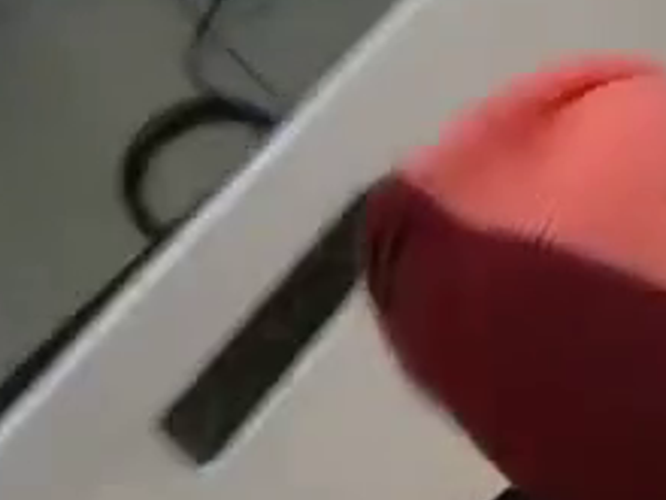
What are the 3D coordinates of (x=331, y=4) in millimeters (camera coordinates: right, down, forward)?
(8, -442, 1880)

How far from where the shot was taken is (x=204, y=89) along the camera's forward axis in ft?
6.072

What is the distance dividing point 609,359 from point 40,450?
0.493 ft

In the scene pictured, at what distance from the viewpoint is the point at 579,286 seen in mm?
75

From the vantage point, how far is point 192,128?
179.7cm

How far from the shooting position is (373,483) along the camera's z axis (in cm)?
28.1

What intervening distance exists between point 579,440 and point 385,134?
0.166 metres

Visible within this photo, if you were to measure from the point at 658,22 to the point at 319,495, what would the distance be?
0.161 m

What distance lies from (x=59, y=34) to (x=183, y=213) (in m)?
0.619

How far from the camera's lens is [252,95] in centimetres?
179.5

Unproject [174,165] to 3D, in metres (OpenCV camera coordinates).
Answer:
(-0.253, -0.137, 1.759)

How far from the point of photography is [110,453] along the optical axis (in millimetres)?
214

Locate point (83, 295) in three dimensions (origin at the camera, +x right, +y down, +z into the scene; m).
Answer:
(-0.380, 0.077, 1.654)

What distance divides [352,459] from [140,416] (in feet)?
0.241

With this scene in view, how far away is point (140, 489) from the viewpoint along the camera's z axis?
221 mm

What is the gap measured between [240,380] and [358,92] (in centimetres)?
7.1

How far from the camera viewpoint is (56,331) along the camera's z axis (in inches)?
64.16

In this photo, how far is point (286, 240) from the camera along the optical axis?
231mm
